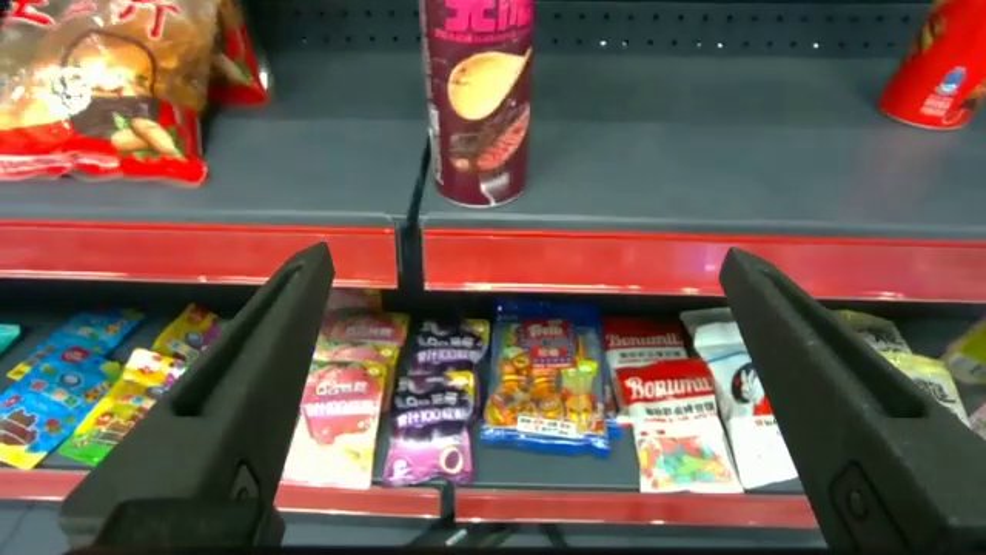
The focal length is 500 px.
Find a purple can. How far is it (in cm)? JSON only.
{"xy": [478, 31], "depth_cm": 25.8}
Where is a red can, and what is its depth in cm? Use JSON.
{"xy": [935, 87], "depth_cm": 40.0}
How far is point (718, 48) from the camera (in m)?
0.527
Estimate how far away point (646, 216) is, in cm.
32.5
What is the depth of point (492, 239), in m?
0.319
